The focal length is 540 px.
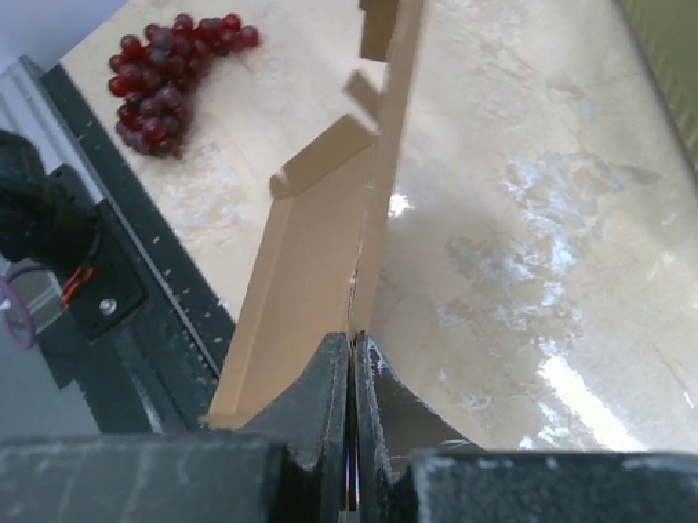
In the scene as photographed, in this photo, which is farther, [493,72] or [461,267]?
[493,72]

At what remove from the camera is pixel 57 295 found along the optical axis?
0.528 metres

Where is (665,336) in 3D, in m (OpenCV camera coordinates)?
(0.223, 0.052, 0.375)

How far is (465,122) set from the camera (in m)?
0.477

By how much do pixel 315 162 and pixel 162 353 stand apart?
8.77 inches

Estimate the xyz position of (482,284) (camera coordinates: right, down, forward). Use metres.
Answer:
(0.104, 0.018, 0.424)

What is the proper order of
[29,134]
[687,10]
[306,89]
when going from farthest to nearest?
[29,134], [306,89], [687,10]

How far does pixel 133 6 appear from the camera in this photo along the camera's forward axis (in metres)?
0.656

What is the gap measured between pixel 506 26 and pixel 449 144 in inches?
5.09

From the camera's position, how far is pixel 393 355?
425mm

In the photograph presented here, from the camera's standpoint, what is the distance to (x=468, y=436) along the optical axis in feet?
1.281

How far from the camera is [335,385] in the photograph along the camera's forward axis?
10.1 cm

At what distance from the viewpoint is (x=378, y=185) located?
15.0cm

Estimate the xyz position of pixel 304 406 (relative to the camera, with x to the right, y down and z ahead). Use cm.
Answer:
(-0.7, 2.4, 9.0)

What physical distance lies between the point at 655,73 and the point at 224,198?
1.246 ft

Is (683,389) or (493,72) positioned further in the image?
(493,72)

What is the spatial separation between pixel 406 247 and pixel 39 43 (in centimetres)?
54.0

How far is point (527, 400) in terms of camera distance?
386 mm

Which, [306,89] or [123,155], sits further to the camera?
[123,155]

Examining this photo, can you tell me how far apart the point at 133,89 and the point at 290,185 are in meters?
0.206

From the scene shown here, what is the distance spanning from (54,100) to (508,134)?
0.521 meters

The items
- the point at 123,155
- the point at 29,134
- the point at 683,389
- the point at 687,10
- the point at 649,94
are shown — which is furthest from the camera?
the point at 29,134

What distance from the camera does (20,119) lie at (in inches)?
25.08
